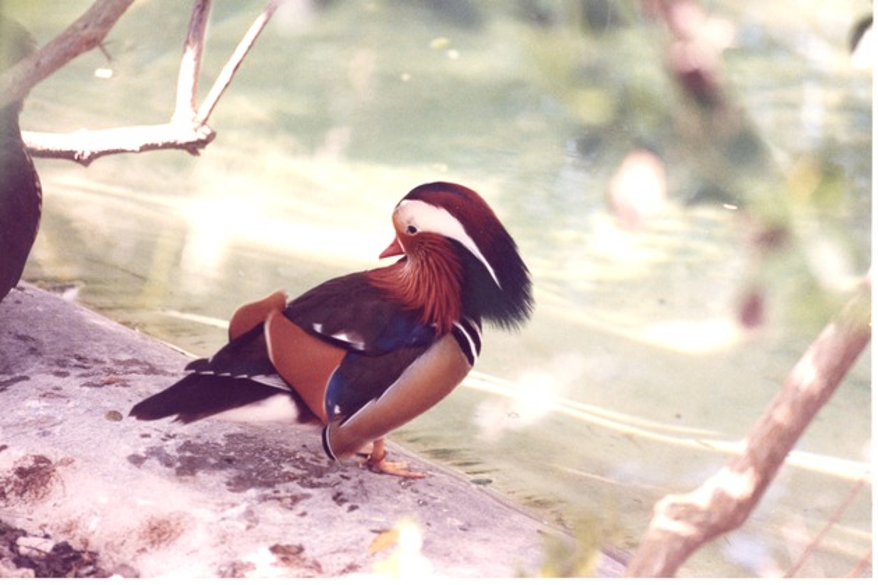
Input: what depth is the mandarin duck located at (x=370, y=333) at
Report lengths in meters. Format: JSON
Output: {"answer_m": 1.31}
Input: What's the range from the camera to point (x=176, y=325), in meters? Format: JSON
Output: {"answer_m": 1.44}
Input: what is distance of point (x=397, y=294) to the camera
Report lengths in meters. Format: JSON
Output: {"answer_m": 1.32}
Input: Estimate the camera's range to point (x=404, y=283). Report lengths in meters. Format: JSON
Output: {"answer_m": 1.32}
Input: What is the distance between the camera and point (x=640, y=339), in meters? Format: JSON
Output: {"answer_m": 1.39}
